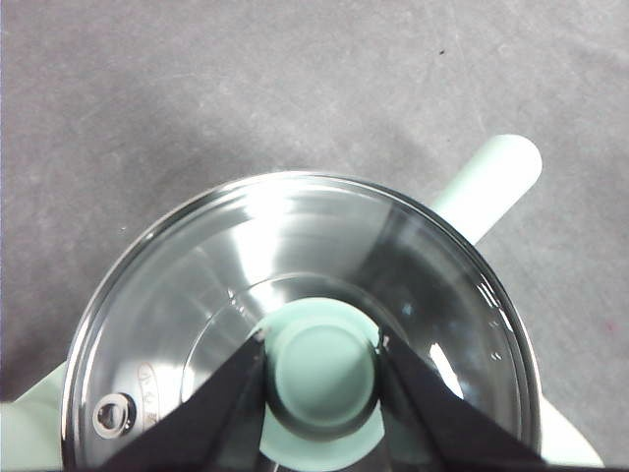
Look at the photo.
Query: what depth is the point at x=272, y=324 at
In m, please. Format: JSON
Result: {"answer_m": 0.118}
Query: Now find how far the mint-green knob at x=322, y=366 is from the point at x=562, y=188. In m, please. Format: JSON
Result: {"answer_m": 0.319}
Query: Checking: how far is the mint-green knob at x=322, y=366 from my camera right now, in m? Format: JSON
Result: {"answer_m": 0.108}
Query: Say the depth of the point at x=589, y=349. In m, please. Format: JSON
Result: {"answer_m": 0.310}
